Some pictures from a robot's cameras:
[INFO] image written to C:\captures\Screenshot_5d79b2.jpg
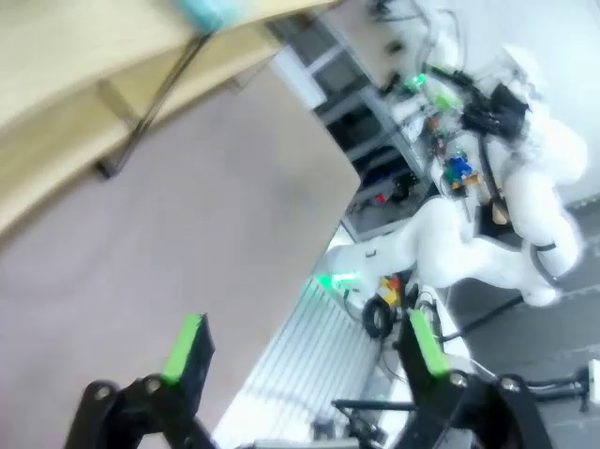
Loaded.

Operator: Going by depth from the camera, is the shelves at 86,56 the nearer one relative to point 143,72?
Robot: Yes
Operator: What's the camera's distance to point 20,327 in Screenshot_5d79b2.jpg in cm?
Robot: The depth is 33.6 cm.
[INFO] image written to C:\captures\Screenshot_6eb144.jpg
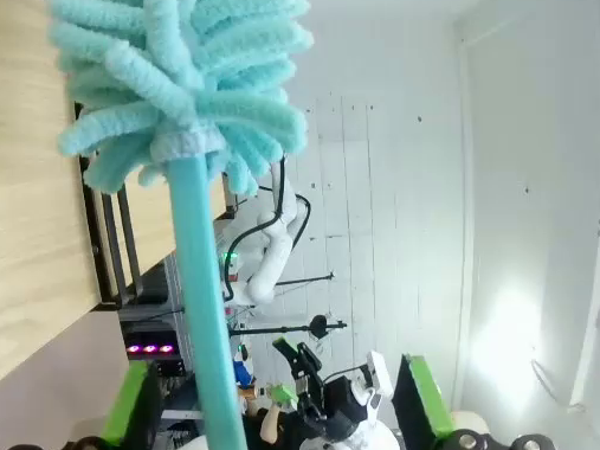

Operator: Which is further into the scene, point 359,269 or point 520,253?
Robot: Point 359,269, I'd say.
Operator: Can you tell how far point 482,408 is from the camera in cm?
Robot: 294.3 cm, roughly.
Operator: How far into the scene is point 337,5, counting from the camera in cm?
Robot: Estimated at 266.4 cm.
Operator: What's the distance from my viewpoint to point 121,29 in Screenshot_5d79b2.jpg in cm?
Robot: The camera is 20.4 cm from point 121,29 in Screenshot_5d79b2.jpg.
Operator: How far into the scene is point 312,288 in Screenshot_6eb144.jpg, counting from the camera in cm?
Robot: About 335.2 cm.
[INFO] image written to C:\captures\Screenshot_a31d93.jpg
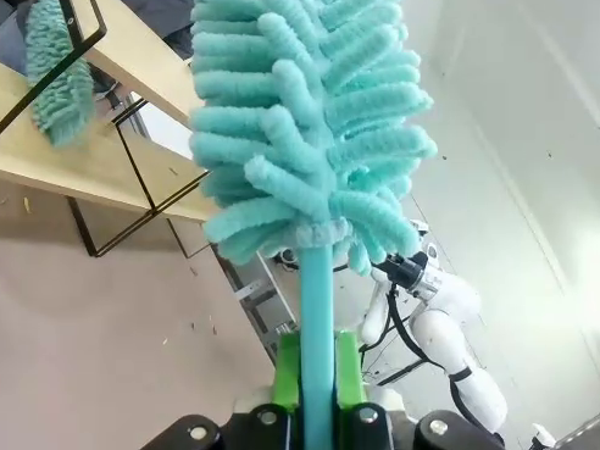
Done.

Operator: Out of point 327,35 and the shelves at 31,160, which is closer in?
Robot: I'd say point 327,35.
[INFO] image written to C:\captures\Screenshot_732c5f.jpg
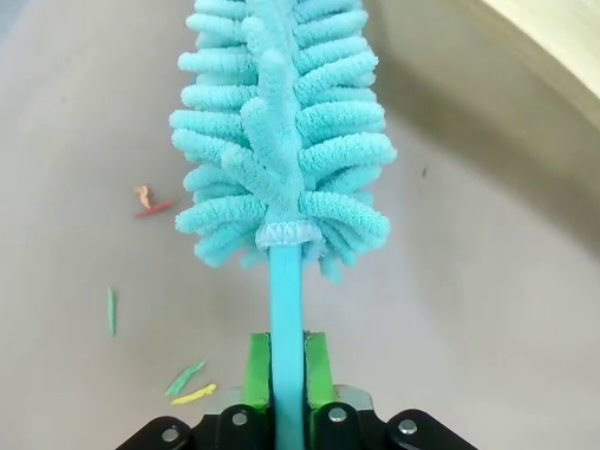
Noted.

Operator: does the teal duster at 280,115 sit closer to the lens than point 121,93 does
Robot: Yes
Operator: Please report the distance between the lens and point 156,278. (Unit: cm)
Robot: About 26.1 cm.
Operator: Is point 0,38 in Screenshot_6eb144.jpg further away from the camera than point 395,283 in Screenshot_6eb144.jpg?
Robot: No
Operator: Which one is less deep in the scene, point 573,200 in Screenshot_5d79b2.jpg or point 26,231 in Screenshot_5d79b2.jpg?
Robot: It's point 26,231 in Screenshot_5d79b2.jpg.
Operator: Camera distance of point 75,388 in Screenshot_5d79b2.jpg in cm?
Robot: About 36.7 cm from the camera.
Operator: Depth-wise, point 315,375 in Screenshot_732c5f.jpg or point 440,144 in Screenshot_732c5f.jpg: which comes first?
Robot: The nearer one is point 315,375 in Screenshot_732c5f.jpg.
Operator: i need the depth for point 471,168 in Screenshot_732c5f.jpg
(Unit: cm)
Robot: That's 30.0 cm.
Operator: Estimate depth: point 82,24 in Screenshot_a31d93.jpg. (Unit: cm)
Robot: Roughly 34.3 cm from the viewpoint.
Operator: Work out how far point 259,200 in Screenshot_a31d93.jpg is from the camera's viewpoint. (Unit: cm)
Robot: I'd estimate 11.9 cm.
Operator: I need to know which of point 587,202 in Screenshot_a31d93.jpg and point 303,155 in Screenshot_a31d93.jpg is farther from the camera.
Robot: Point 587,202 in Screenshot_a31d93.jpg is more distant.
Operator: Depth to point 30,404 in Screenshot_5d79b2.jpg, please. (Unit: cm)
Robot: It's about 31.1 cm away.
